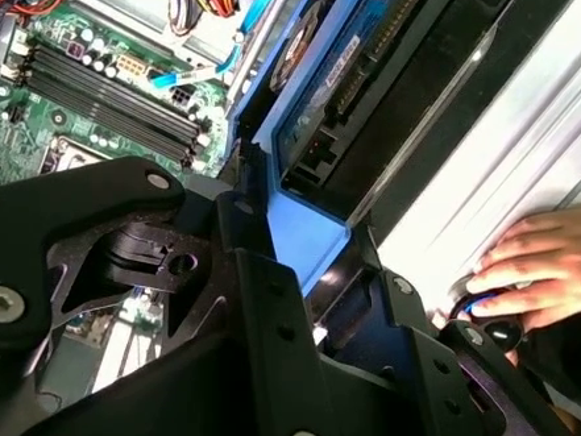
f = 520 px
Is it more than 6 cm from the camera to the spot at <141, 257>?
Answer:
Yes.
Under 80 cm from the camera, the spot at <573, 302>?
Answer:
Yes.
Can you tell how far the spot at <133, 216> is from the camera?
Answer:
9.6 cm.
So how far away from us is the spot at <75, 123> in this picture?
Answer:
39.2 cm.
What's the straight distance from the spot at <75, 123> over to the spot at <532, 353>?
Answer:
54.2 cm.
